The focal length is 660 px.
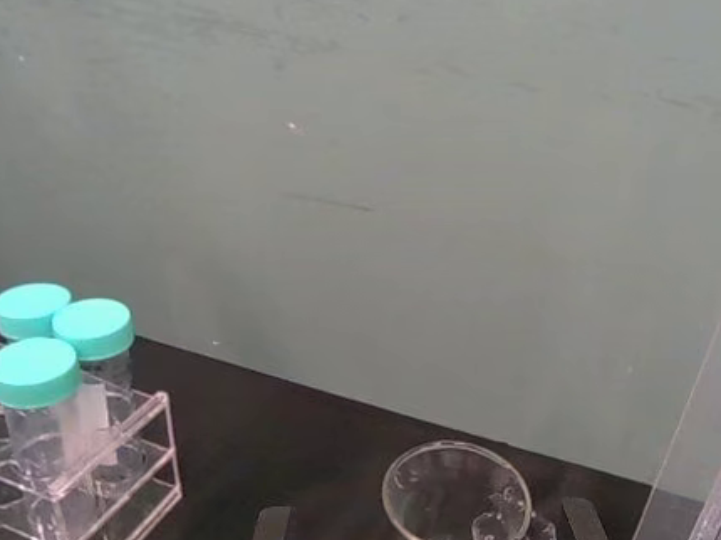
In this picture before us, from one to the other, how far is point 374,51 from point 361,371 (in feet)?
1.44

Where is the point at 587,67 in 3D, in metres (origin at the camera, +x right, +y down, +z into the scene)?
(0.220, -0.195, 0.633)

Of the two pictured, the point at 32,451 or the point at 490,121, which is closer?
the point at 32,451

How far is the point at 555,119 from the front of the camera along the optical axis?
66.8cm

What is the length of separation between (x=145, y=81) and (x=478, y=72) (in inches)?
16.78

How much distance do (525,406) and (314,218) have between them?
0.37 metres

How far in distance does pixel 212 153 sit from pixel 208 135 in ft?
0.08

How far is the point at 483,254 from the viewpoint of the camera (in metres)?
0.77

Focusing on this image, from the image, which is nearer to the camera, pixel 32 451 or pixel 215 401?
pixel 32 451

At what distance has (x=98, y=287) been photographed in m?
1.07

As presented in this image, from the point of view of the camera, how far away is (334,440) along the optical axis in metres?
0.42

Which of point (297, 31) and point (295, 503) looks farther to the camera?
point (297, 31)

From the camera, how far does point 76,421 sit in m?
0.30

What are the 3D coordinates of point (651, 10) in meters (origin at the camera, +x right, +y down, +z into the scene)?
(0.262, -0.234, 0.587)

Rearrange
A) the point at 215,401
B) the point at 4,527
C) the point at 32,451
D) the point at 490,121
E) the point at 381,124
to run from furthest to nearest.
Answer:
the point at 381,124 → the point at 490,121 → the point at 215,401 → the point at 4,527 → the point at 32,451

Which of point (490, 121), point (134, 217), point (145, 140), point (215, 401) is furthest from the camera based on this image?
point (134, 217)

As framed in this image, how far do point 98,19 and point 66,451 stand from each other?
0.68 meters

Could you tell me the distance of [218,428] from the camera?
428mm

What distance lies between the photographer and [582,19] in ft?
2.02

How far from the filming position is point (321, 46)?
2.418 feet

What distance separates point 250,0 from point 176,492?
56.3 centimetres

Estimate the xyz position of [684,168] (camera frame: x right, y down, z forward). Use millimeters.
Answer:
(321, -100, 637)

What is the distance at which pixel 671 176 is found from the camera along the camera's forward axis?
0.65m
